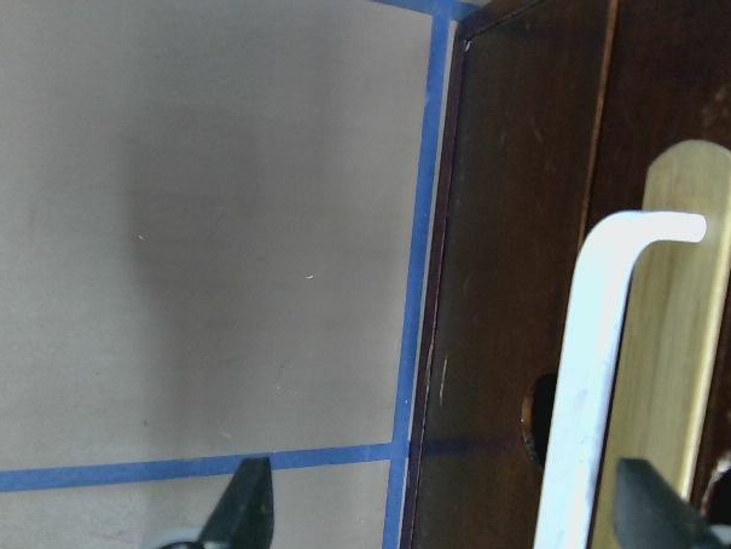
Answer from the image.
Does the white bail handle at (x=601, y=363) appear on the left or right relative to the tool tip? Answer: Right
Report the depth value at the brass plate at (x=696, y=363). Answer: 15.6 centimeters
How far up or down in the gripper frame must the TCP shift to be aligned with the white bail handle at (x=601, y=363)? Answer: 1.8 centimeters up
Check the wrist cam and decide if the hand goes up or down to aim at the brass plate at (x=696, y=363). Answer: Up
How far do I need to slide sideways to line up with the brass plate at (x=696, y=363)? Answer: 7.3 centimeters right
